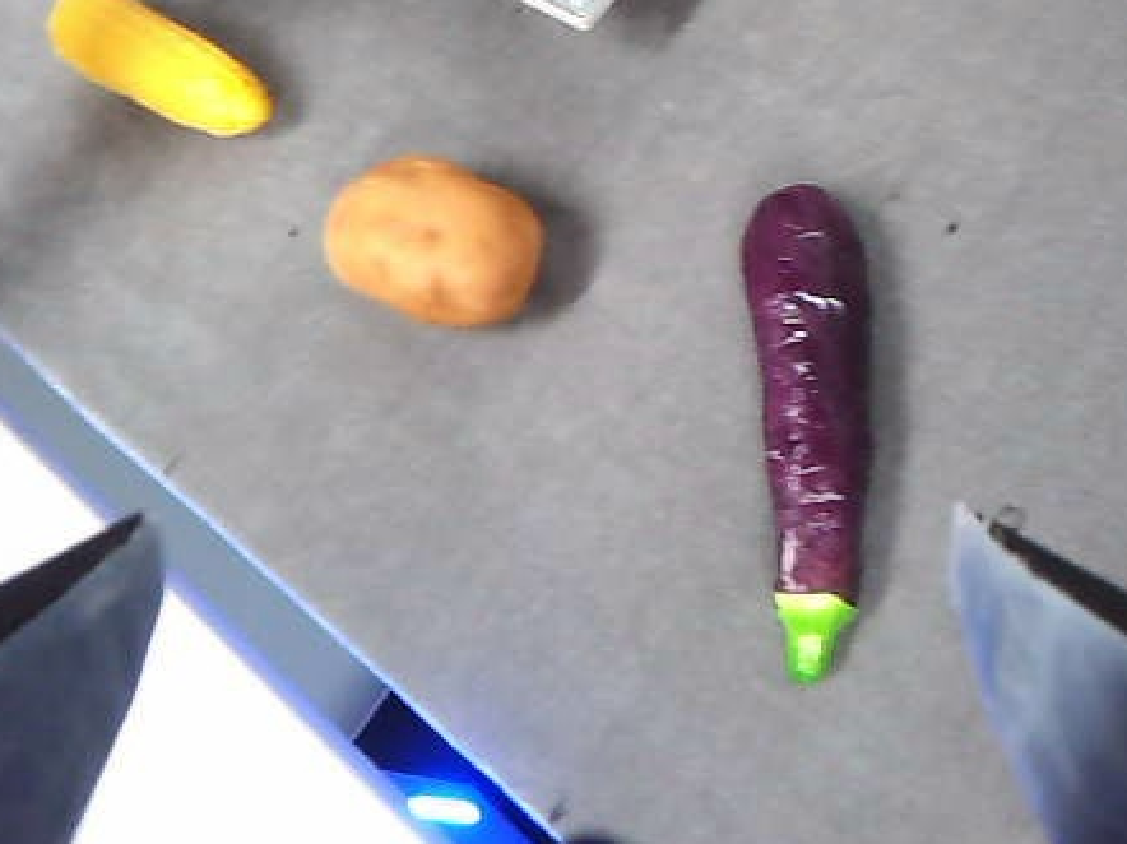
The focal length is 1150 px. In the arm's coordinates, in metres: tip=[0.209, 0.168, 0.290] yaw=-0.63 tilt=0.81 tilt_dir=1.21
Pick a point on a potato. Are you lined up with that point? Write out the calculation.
Potato: pixel (432, 240)
Spot straight below the gripper: (796, 721)
Error right in the picture ≈ -0.116 m
Error up in the picture ≈ 0.166 m
Picture right, in the arm's axes = (cos(yaw), sin(yaw)) = (cos(-0.63), sin(-0.63)) = (0.808, -0.589)
Picture up, in the arm's axes = (-sin(yaw), cos(yaw)) = (0.589, 0.808)
Move = error right × picture right + error up × picture up = -0.116 × (0.808, -0.589) + 0.166 × (0.589, 0.808) = (0.004, 0.202) m
New position = tip + move = (0.209, 0.168) + (0.004, 0.202) = (0.213, 0.370) m
Length of the move = √(0.004² + 0.202²) = 0.202 m
Lined up (within 0.02 m)? 0.202 ≥ 0.02, so no
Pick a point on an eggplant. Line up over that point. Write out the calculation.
Eggplant: pixel (812, 409)
Spot straight below the gripper: (796, 721)
Error right in the picture ≈ 0.016 m
Error up in the picture ≈ 0.095 m
Picture right, in the arm's axes = (cos(yaw), sin(yaw)) = (cos(-0.63), sin(-0.63)) = (0.808, -0.589)
Picture up, in the arm's axes = (-sin(yaw), cos(yaw)) = (0.589, 0.808)
Move = error right × picture right + error up × picture up = 0.016 × (0.808, -0.589) + 0.095 × (0.589, 0.808) = (0.069, 0.067) m
New position = tip + move = (0.209, 0.168) + (0.069, 0.067) = (0.278, 0.235) m
Length of the move = √(0.069² + 0.067²) = 0.096 m
Lined up before moving (within 0.02 m)? 0.096 ≥ 0.02, so no
